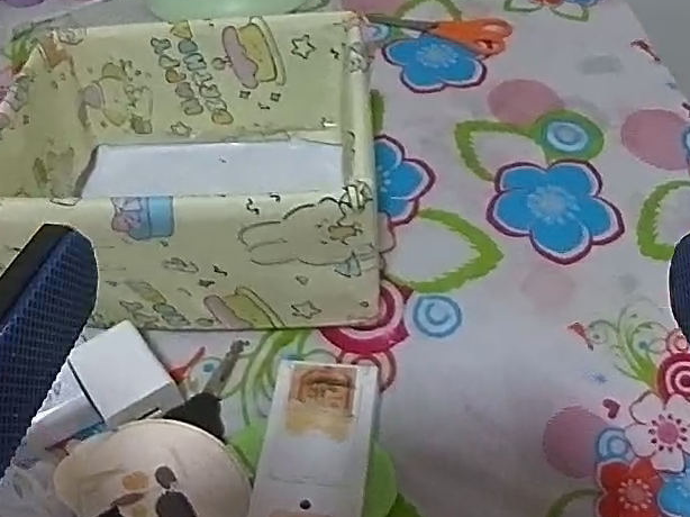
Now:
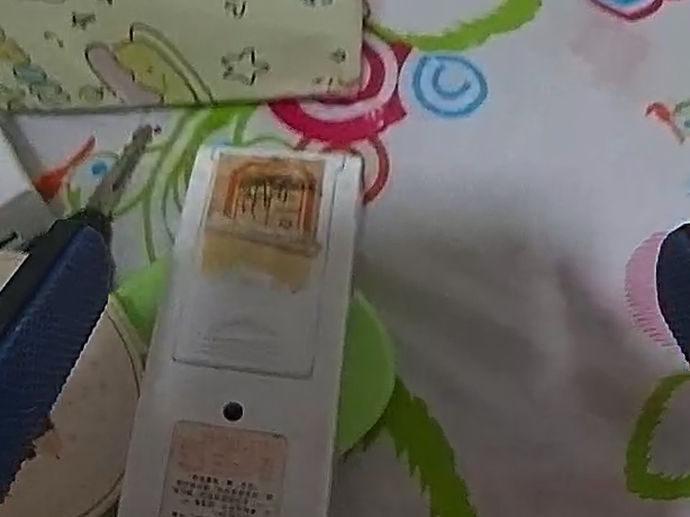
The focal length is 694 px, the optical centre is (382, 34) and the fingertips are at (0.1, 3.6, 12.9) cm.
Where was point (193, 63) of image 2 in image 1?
[273, 307]
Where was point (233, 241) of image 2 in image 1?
[303, 414]
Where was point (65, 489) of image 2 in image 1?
out of view
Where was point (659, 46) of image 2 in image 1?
[583, 282]
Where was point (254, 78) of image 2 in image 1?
[311, 315]
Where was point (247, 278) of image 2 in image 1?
[312, 434]
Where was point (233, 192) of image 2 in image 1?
[302, 388]
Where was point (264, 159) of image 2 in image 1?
[320, 367]
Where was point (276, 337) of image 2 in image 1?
[329, 465]
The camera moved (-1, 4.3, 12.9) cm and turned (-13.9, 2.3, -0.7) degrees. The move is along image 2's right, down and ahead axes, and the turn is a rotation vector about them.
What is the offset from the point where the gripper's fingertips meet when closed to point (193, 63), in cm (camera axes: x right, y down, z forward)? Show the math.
In image 1: (273, 307)
Lens distortion: too large to triangulate
Depth ~ 19.9 cm
Right of the camera = (x - centre x) * depth / focal length = (193 - 382) * 19.9 / 694 = -5.4 cm
Down from the camera = (y - centre y) * depth / focal length = (63 - 34) * 19.9 / 694 = 0.8 cm
Offset = (right, down, depth) - fingertips = (-5.4, 0.8, 19.9) - (0.1, 3.6, 12.9) = (-5.5, -2.8, 7.0) cm
If I closed now, would that point be between the fingertips? no
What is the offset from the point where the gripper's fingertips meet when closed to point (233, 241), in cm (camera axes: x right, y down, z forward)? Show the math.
In image 1: (303, 414)
Lens distortion: too large to triangulate
Depth ~ 15.8 cm
Right of the camera ~ -3.6 cm
Down from the camera ~ 4.9 cm
Offset = (right, down, depth) - fingertips = (-3.6, 4.9, 15.8) - (0.1, 3.6, 12.9) = (-3.7, 1.3, 2.9) cm
If I closed now, would that point be between the fingertips? no
